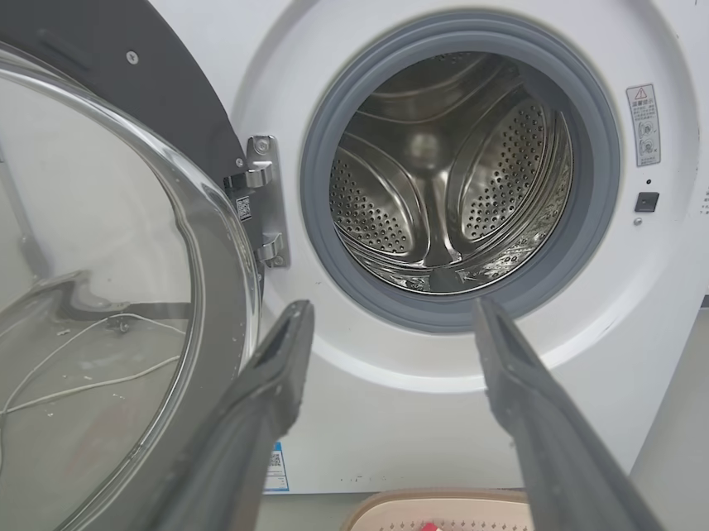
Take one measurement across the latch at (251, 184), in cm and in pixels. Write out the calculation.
Real span ≈ 12.1 cm
Endpoints: (247, 142), (261, 261)
Span in pixels = √((261 - 247)² + (261 - 142)²) = 120 px
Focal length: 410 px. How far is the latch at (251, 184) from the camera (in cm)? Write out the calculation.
Depth = focal length × real span / span in pixels = 410 × 12.1 / 120 = 41.3 cm
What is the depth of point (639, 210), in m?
0.446
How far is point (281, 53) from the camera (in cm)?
37.3
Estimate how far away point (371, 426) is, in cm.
55.4
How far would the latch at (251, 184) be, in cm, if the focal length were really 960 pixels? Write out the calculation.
Depth = focal length × real span / span in pixels = 960 × 12.1 / 120 = 96.8 cm
